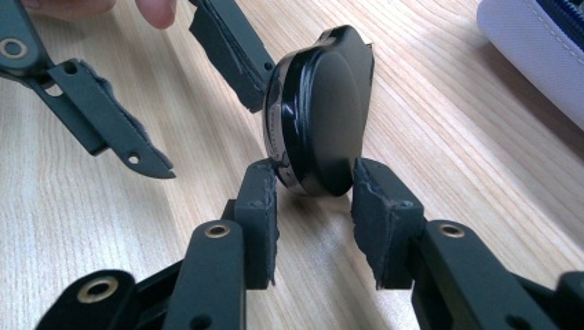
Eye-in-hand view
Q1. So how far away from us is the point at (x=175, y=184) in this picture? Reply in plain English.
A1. 118 millimetres from the camera.

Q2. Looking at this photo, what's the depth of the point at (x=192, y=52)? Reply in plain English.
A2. 161 millimetres from the camera.

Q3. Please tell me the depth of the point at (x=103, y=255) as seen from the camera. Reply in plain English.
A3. 104 millimetres, roughly.

